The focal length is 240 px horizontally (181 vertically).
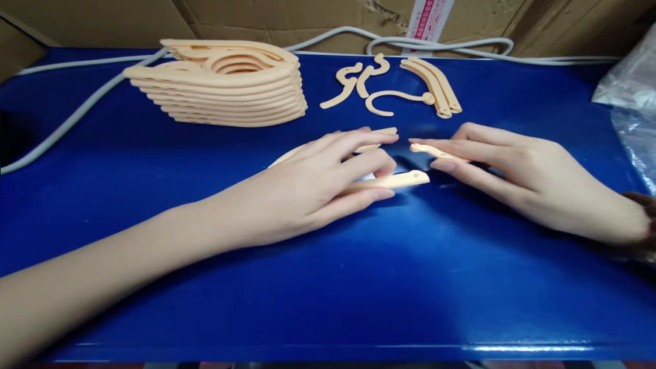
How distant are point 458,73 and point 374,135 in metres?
0.300

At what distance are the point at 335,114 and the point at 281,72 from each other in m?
0.087

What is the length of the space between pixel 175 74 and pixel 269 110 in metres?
0.077

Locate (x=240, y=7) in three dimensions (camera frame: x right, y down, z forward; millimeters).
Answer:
(-106, -284, 264)

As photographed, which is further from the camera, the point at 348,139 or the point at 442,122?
the point at 442,122

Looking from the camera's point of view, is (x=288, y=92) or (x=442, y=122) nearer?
(x=288, y=92)

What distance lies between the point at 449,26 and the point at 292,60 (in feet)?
0.795

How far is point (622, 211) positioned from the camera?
137mm

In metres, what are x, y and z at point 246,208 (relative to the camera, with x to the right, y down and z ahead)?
(-0.048, 0.018, 0.155)

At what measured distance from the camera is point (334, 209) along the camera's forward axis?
0.534 ft

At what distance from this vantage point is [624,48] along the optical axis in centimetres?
25.8

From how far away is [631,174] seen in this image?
8.32 inches

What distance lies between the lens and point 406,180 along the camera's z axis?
0.571 ft

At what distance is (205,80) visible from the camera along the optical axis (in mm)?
184

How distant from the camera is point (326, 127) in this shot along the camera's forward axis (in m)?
0.249

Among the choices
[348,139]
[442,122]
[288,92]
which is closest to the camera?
[348,139]

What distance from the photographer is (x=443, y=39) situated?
0.914 feet

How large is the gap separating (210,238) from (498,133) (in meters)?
0.214

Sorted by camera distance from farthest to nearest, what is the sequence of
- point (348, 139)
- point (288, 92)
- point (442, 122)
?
point (442, 122) > point (288, 92) > point (348, 139)

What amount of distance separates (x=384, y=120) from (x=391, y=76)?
96 millimetres

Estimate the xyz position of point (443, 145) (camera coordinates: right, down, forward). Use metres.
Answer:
(0.090, -0.040, 0.175)

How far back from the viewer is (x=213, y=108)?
22.0 centimetres
